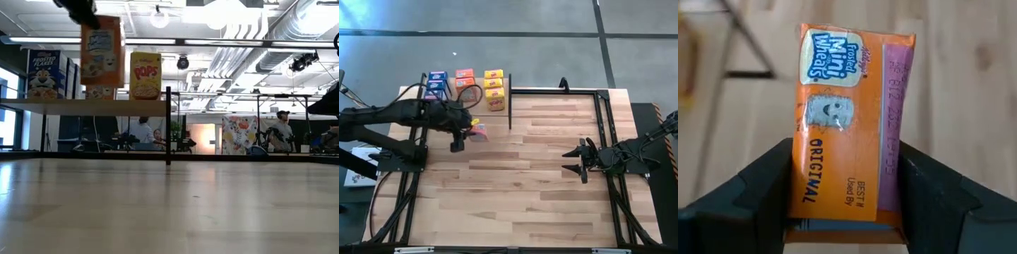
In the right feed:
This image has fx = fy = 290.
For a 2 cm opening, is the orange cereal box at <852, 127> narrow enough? No
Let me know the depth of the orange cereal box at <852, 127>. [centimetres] Depth: 8.9 cm.
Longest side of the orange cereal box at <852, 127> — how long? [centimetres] Somewhere around 6.8 cm.
